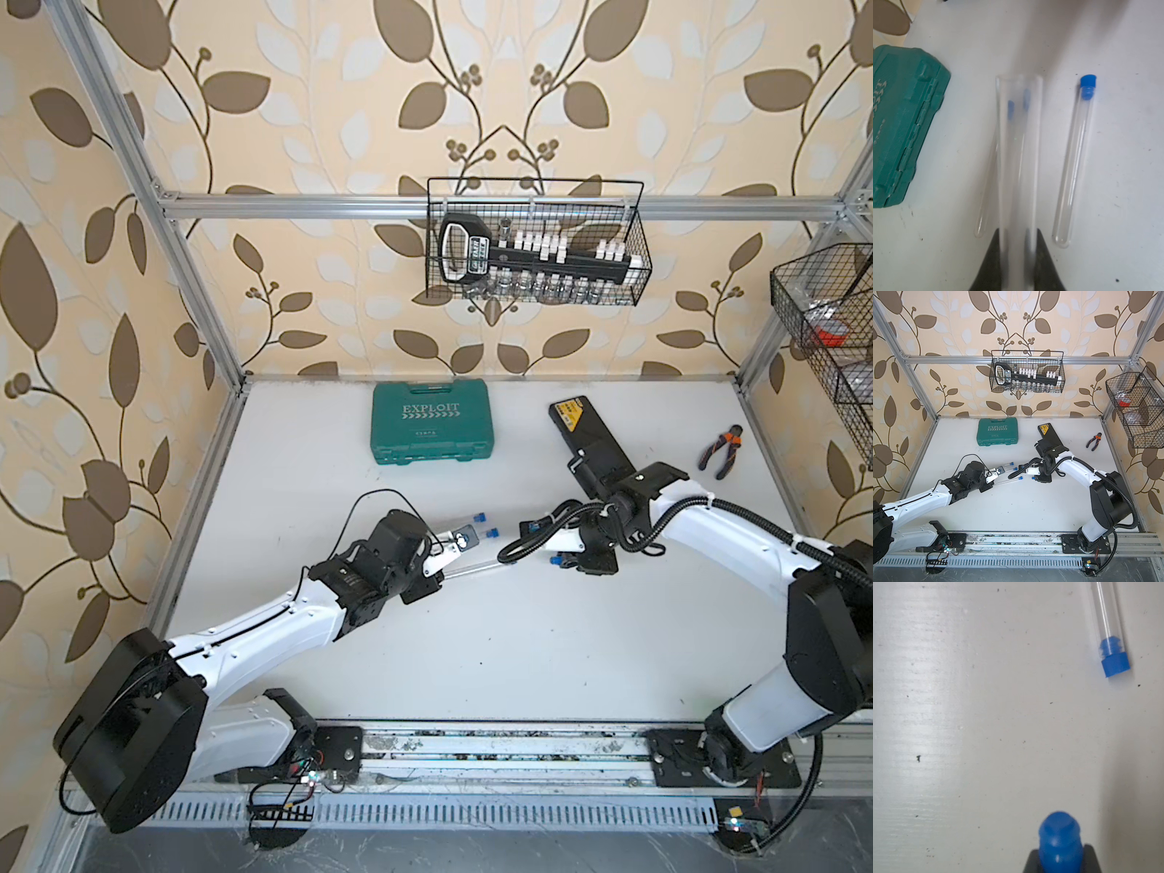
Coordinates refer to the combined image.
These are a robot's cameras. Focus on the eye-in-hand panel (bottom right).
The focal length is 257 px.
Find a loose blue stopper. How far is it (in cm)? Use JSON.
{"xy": [1059, 855], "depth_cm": 8.1}
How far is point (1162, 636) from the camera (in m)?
0.163
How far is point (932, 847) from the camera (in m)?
0.169
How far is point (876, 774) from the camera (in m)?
0.161
